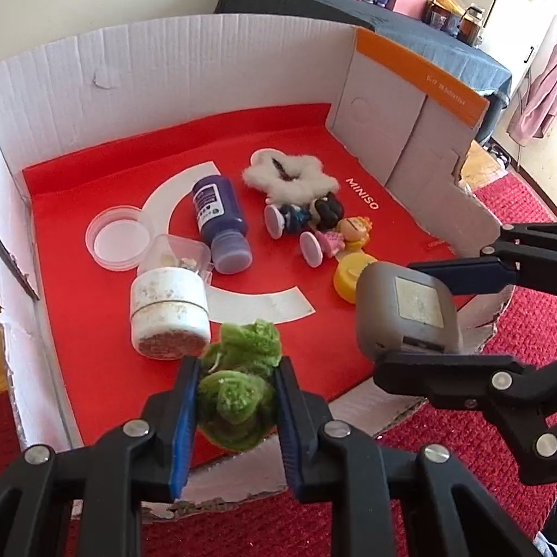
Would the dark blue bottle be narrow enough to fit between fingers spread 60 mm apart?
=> Yes.
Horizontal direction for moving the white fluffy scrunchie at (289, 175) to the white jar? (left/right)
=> left
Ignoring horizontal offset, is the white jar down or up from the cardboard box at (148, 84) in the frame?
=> down
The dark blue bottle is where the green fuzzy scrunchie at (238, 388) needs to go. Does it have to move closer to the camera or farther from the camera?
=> farther
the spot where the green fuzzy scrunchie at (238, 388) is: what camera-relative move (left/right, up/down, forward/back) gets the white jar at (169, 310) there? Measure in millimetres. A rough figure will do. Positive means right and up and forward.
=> (27, -19, -39)
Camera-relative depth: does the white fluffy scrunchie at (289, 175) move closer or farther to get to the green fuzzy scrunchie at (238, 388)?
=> closer
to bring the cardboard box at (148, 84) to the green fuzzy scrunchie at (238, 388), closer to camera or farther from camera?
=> closer
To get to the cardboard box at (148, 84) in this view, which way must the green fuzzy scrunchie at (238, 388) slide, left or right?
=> left
